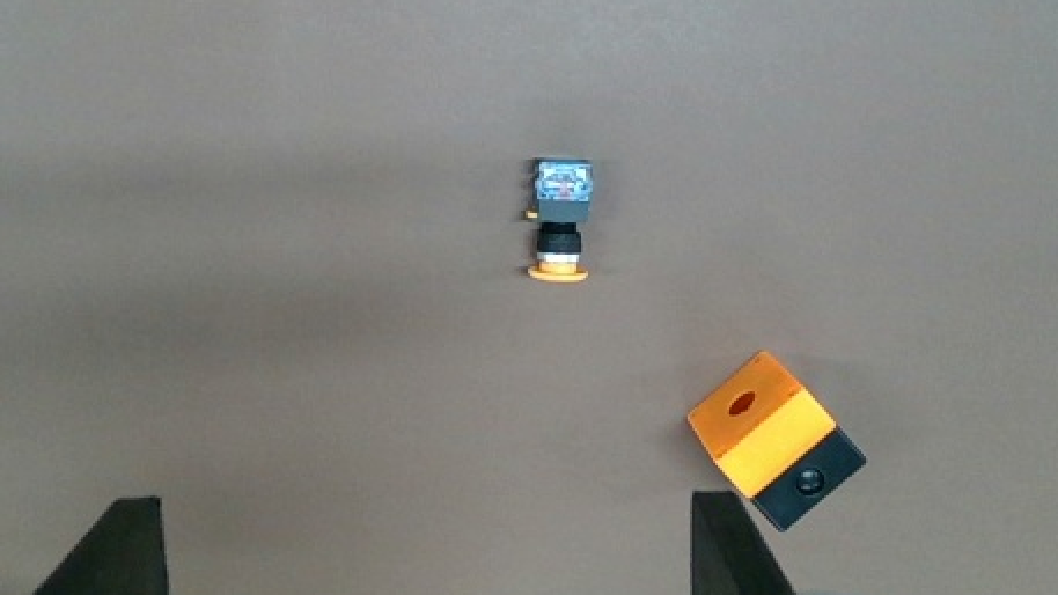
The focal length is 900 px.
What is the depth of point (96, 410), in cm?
60.2
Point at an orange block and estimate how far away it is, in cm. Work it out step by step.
Pixel: (762, 417)
Opposite edges: (716, 460), (802, 386)
Size in the image = √((802 − 716)² + (460 − 386)²) = 113 px
Physical size ≈ 6.9 cm
Distance from the camera = focal length × physical size ÷ size in the image = 900 × 6.9 ÷ 113 = 55.0 cm
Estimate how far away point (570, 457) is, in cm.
61.9
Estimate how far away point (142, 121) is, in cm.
57.5
